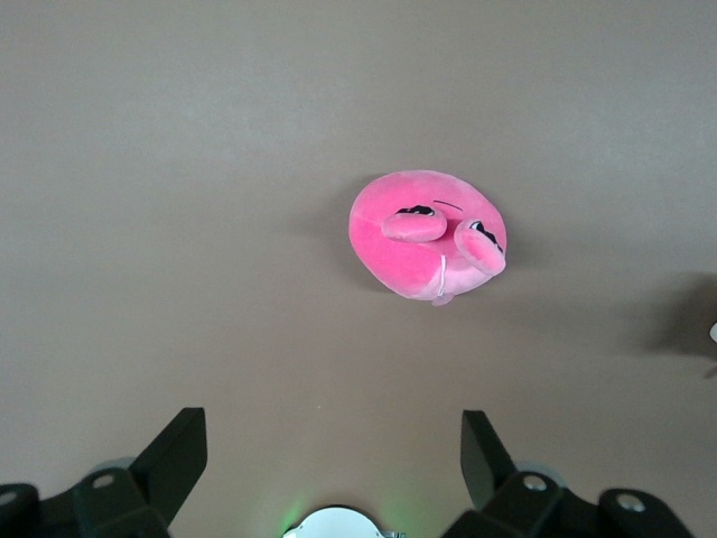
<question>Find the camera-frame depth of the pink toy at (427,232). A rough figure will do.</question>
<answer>0.40m.</answer>
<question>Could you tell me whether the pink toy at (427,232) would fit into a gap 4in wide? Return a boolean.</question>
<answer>False</answer>
